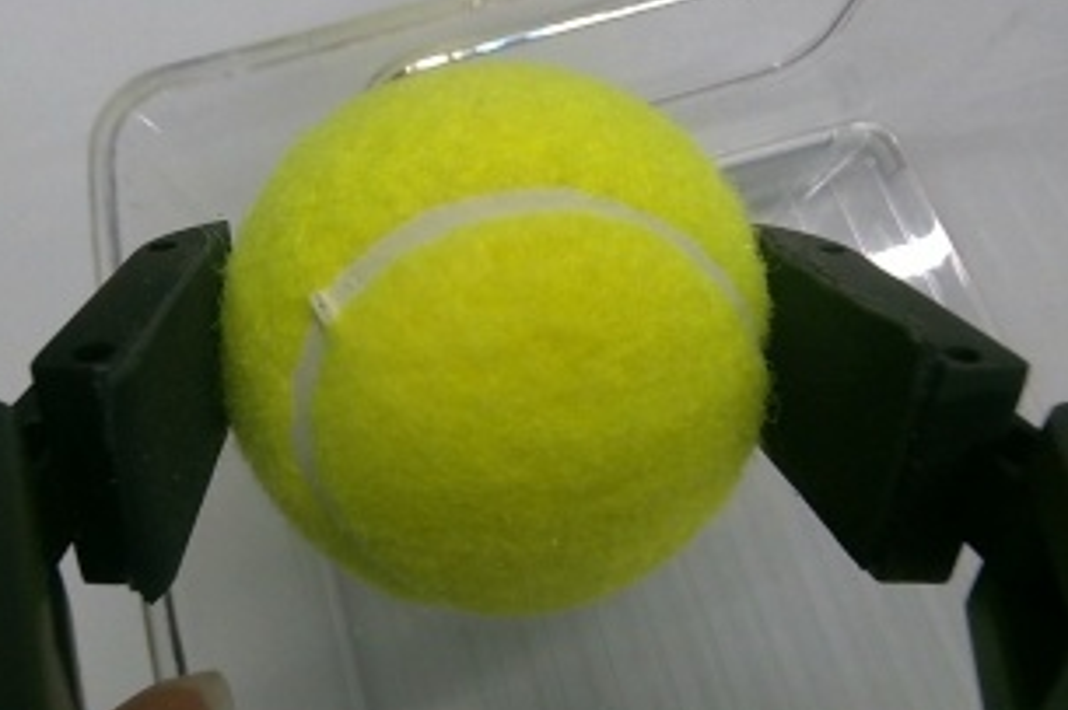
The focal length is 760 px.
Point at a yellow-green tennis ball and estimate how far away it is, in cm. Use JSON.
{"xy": [495, 292], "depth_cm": 7.8}
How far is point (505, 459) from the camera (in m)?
0.081
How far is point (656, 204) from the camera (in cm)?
8.4
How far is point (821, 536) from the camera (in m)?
0.151
